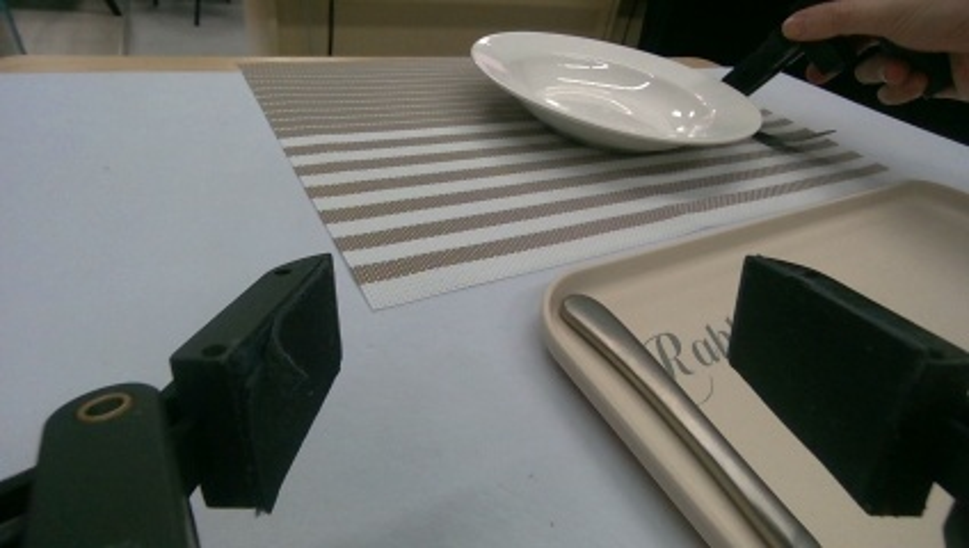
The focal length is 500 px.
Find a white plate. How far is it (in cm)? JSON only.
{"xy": [618, 85], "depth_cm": 42.6}
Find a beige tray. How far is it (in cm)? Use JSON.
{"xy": [869, 229], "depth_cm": 31.1}
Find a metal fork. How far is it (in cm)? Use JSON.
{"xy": [791, 135], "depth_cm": 44.2}
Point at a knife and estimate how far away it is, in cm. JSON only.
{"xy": [689, 421], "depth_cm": 16.1}
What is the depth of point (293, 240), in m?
0.21
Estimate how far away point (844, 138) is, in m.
0.47
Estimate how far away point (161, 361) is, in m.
0.16
